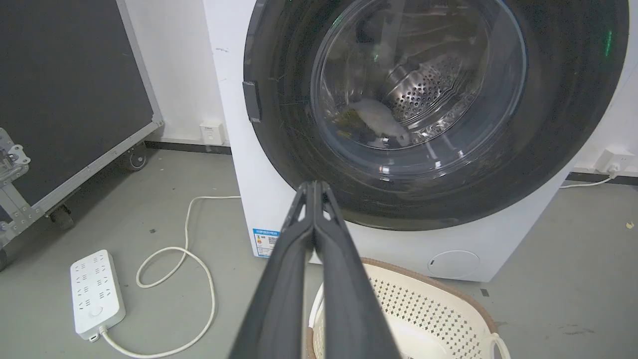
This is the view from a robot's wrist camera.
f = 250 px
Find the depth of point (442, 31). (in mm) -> 338 mm
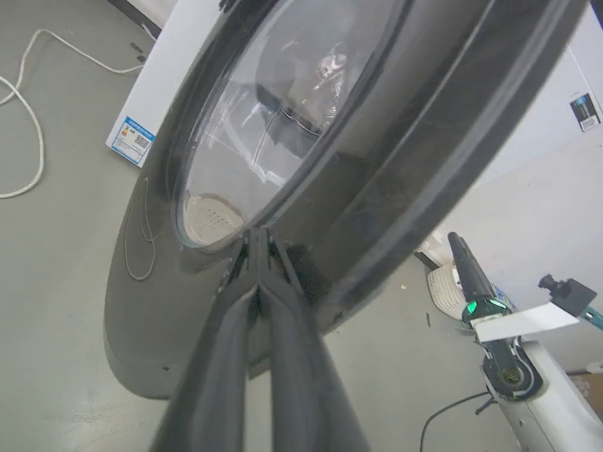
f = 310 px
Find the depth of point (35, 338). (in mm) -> 447 mm
